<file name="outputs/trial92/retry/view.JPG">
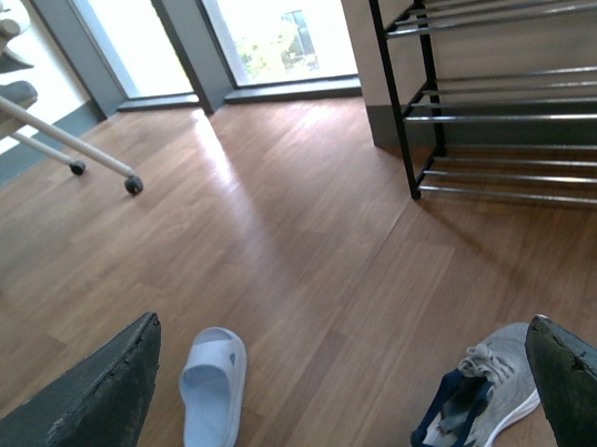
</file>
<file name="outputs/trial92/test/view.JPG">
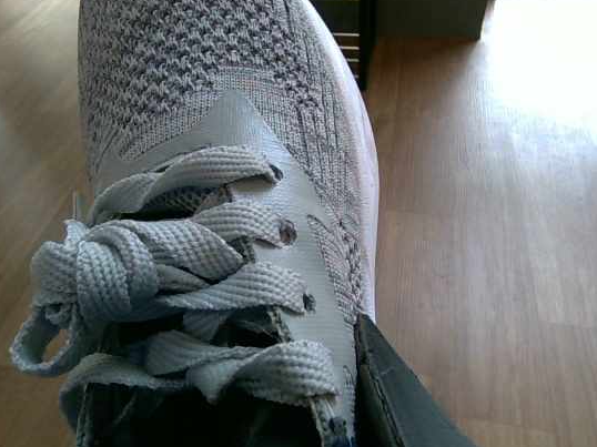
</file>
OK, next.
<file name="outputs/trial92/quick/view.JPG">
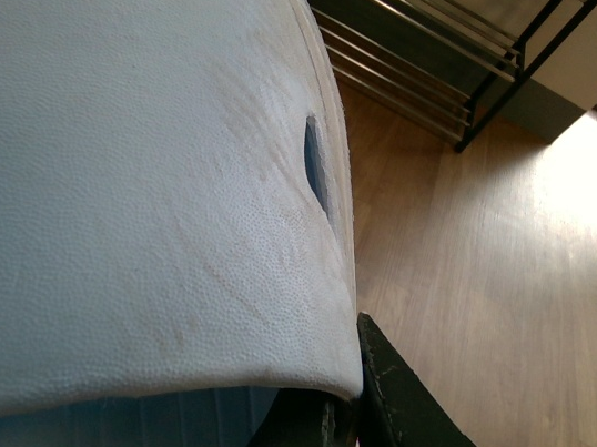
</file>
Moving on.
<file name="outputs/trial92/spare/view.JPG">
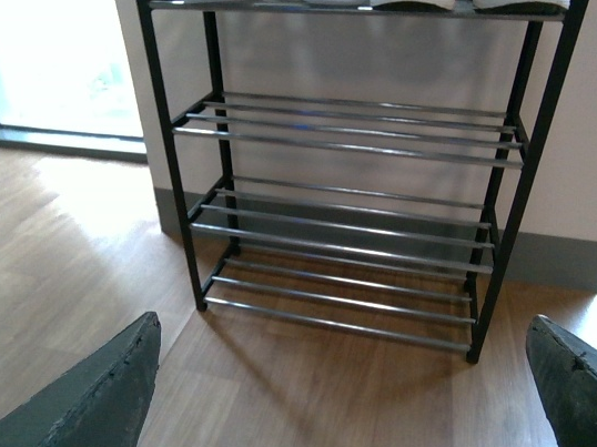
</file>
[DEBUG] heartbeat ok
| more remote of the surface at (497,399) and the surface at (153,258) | the surface at (153,258) |
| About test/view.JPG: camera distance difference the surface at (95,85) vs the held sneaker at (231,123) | 3 cm |
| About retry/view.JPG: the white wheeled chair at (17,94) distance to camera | 132 cm |
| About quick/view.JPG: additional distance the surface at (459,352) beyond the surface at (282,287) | 57 cm |
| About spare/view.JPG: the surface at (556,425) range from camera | 9 cm |
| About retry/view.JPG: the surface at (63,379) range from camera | 8 cm |
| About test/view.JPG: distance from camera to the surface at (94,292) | 7 cm |
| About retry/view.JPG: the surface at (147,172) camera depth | 164 cm |
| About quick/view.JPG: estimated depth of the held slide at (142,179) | 6 cm |
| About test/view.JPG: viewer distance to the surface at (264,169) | 9 cm |
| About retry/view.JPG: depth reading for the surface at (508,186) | 92 cm |
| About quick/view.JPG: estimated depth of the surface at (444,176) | 85 cm |
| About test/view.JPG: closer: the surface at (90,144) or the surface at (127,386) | the surface at (127,386) |
